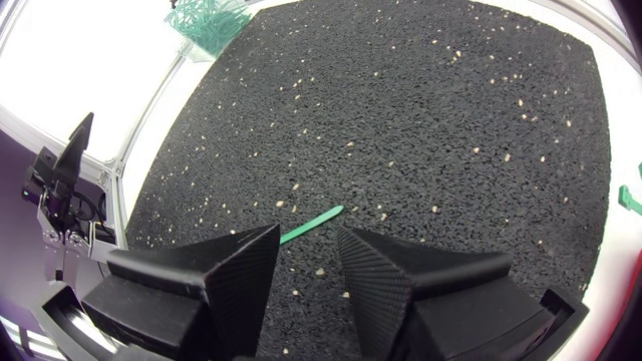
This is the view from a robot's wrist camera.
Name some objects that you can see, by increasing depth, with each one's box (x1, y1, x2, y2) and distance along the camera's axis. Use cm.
1. black rubber mat: [127, 0, 610, 360], 13.7 cm
2. green zip tie: [280, 206, 343, 245], 16.2 cm

